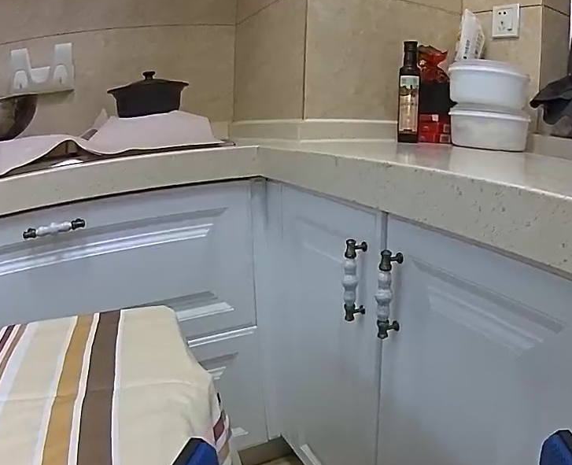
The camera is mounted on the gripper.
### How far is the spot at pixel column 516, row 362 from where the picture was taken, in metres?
approximately 0.420 metres

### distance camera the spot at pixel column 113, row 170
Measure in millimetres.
approximately 810 millimetres

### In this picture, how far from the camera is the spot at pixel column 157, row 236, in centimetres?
approximately 88.9 centimetres

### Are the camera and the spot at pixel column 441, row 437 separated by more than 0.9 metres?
no

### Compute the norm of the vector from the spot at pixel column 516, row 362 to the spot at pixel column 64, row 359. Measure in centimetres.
approximately 47.4 centimetres

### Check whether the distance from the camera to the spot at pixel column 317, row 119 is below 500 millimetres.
no

